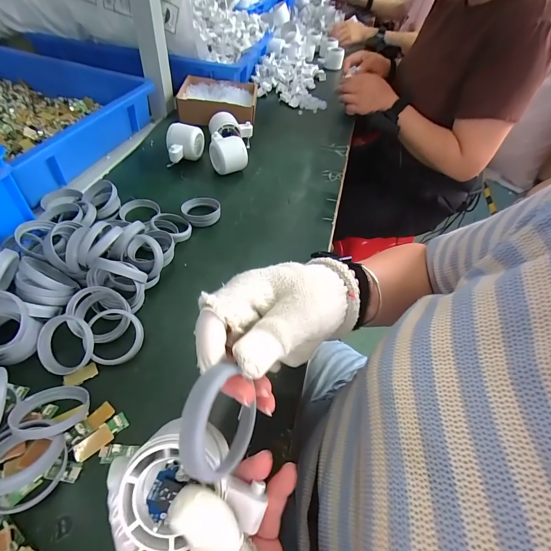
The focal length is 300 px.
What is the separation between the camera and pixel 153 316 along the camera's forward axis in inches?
13.98

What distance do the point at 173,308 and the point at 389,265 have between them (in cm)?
25.8

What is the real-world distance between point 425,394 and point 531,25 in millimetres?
746

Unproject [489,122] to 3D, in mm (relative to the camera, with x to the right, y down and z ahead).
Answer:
(448, -322, 656)

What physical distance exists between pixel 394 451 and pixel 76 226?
1.352 ft

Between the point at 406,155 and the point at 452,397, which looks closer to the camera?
the point at 452,397

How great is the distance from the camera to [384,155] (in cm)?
78.5

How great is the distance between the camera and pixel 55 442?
0.244 meters

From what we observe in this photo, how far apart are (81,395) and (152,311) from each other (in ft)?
0.366

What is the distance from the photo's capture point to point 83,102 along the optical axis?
0.652m

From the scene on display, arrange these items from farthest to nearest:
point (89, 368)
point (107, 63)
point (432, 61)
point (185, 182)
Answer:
point (107, 63), point (432, 61), point (185, 182), point (89, 368)

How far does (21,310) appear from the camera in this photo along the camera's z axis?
29.4 cm

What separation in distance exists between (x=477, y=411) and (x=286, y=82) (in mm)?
975

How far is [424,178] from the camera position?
83.4cm

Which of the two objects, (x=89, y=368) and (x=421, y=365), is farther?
(x=89, y=368)

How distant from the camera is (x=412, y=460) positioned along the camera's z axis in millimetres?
176

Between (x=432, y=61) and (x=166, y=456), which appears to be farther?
(x=432, y=61)

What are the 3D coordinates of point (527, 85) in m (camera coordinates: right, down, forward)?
(0.490, -0.371, 0.612)

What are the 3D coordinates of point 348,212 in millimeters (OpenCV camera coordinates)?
(207, -181, 881)

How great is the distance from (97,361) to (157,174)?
367 mm

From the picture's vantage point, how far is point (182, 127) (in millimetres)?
550

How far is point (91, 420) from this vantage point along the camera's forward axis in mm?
275

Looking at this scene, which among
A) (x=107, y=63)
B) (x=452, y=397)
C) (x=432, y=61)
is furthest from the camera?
(x=107, y=63)
